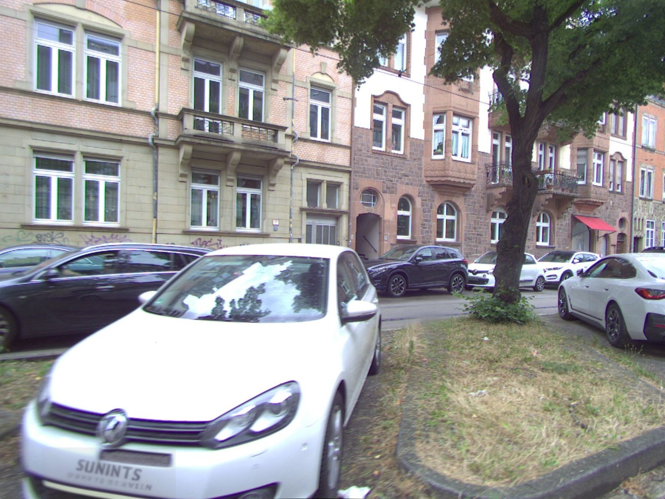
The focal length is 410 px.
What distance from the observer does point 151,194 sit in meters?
13.2

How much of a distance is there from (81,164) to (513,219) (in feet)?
40.1

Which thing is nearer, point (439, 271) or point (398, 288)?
point (398, 288)

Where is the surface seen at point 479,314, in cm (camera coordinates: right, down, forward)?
(273, 117, 765)

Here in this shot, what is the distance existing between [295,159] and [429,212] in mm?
7392

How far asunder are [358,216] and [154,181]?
9.59 meters

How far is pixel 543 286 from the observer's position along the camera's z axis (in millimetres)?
16733

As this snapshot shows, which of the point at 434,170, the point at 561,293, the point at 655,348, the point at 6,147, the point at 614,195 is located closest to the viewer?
the point at 655,348

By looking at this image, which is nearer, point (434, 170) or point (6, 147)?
point (6, 147)

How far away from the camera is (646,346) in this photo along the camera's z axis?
629 centimetres

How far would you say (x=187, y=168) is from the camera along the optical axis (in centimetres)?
1376

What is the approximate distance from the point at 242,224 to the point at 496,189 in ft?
43.6

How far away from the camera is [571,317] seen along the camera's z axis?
8908 millimetres

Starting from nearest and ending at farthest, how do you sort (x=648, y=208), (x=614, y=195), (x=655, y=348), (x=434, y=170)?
(x=655, y=348) < (x=434, y=170) < (x=614, y=195) < (x=648, y=208)

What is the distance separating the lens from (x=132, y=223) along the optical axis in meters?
13.0

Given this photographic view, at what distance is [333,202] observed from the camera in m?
17.3

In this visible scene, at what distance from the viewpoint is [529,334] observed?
6246 mm

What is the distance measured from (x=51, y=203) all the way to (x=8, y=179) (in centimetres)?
116

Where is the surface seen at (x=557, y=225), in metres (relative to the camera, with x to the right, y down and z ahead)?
(13.67, -1.42, 25.15)

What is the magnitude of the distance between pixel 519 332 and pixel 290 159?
1135cm

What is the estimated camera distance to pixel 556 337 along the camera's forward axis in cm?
599

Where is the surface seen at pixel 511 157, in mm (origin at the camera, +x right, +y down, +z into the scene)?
(3288, -1624, 7598)

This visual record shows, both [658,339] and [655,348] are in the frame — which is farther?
[658,339]
